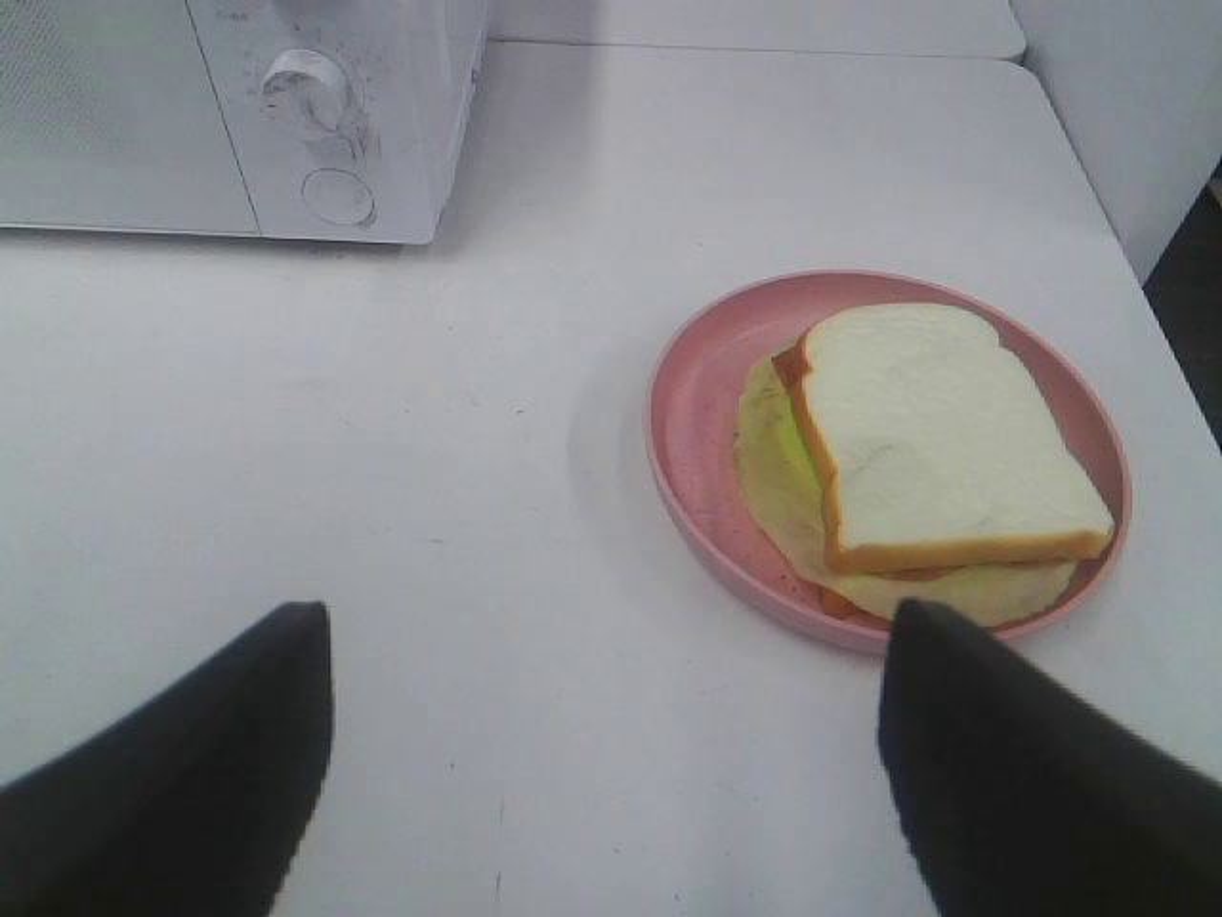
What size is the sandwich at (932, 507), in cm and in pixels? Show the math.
True size ≈ 14.7 cm
Opposite edges: (813, 328), (1009, 622)
Size in the image = √((1009 − 813)² + (622 − 328)²) = 353 px
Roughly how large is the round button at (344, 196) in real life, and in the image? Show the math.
True size ≈ 3.5 cm
Opposite edges: (302, 196), (371, 196)
Size in the image = 371 − 302 = 69 px
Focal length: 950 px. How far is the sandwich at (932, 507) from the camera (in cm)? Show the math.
Distance from the camera = focal length × true size ÷ size in the image = 950 × 14.7 ÷ 353 = 39.6 cm
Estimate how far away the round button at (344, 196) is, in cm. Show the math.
Distance from the camera = focal length × true size ÷ size in the image = 950 × 3.5 ÷ 69 = 48.2 cm
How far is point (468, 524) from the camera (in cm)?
41.9
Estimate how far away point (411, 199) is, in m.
0.49
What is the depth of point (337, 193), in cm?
48.9
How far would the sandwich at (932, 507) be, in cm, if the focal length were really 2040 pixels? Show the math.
Distance from the camera = focal length × true size ÷ size in the image = 2040 × 14.7 ÷ 353 = 85.0 cm
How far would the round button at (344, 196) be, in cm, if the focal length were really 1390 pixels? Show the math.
Distance from the camera = focal length × true size ÷ size in the image = 1390 × 3.5 ÷ 69 = 70.5 cm
